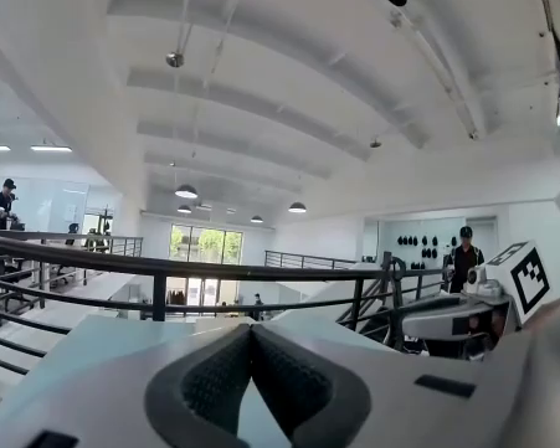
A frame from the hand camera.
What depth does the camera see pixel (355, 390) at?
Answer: approximately 0.05 m
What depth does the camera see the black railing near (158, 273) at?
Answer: approximately 0.70 m
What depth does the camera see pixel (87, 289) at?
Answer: approximately 1.94 m
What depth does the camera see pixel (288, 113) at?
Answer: approximately 3.45 m
